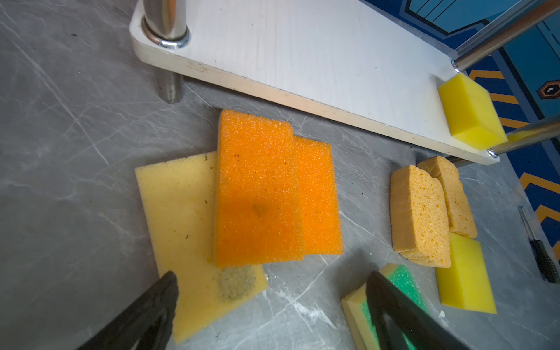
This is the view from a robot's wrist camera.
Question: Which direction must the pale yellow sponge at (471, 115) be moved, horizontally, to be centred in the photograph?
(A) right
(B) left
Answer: (B)

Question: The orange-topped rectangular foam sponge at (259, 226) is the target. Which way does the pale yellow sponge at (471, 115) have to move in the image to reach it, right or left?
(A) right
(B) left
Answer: (B)

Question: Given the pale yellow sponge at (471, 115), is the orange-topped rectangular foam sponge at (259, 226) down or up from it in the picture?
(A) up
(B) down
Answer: (B)

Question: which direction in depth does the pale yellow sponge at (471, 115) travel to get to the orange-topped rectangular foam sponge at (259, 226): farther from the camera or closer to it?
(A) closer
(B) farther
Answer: (A)

